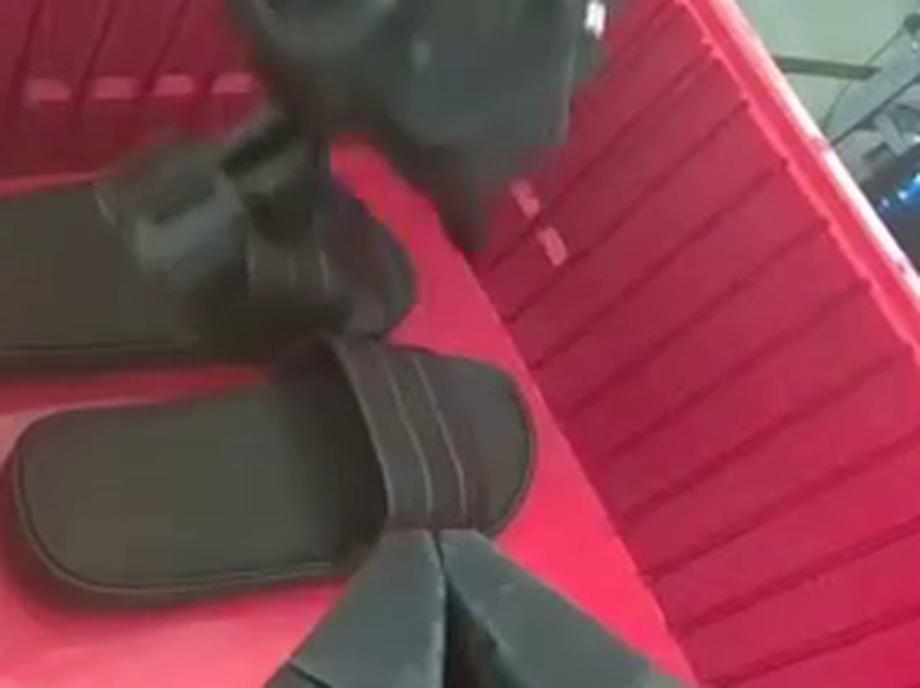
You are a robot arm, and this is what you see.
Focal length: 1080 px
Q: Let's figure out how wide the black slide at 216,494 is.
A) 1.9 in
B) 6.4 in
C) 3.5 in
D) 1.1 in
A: C
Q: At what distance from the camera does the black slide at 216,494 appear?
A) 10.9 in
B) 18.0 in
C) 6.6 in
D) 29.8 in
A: B
